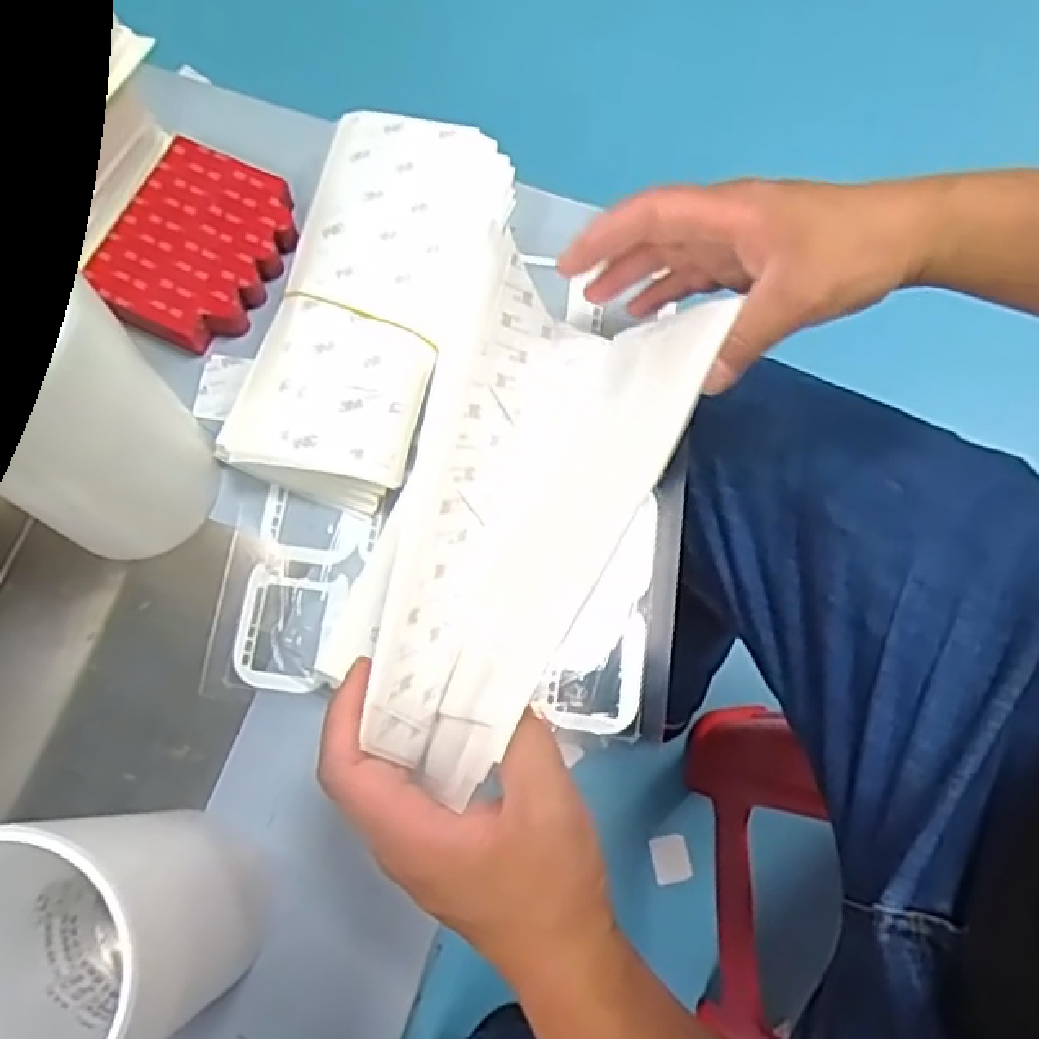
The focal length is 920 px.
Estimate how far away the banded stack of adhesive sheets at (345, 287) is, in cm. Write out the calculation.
Endpoints: (442, 121), (299, 493)
Actual span ≈ 21.8 cm
Span in the image = √((442 − 299)² + (493 − 121)²) = 399 px
Distance from the camera = focal length × actual span / span in the image = 920 × 21.8 / 399 = 50.3 cm
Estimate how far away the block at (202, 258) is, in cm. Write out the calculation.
Endpoints: (244, 161), (141, 331)
Actual span ≈ 11.2 cm
Span in the image = √((244 − 141)² + (331 − 161)²) = 199 px
Distance from the camera = focal length × actual span / span in the image = 920 × 11.2 / 199 = 51.8 cm
